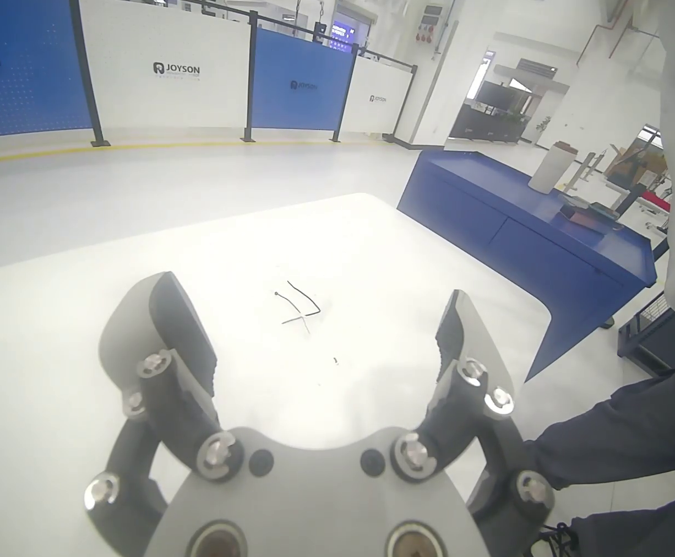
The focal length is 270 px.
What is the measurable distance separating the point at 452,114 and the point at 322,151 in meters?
2.758

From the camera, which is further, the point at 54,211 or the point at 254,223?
the point at 54,211

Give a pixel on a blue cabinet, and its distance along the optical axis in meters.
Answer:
(503, 226), 0.697 meters

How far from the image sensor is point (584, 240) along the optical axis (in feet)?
1.996

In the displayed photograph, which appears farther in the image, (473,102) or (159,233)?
(473,102)

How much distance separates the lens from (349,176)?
2930mm

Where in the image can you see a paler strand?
(298, 307)

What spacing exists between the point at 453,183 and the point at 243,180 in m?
1.985

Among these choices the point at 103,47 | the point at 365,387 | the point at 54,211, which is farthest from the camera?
the point at 103,47

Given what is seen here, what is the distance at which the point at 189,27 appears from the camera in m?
2.072

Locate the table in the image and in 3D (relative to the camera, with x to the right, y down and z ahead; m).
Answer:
[63,331], at (-0.340, 0.066, 0.291)

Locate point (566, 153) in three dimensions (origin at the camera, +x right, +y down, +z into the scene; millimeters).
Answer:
(691, -376, 782)

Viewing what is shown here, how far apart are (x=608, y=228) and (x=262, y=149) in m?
3.064

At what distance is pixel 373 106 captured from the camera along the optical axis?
3.956 m

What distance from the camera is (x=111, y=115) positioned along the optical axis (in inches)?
82.55

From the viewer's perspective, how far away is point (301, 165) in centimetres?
285.0

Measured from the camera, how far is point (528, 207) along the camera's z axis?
684 mm

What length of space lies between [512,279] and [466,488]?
58.3cm

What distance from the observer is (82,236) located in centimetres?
132.4

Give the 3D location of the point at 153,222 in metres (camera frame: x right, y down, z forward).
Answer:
(-1.148, -0.351, 1.556)
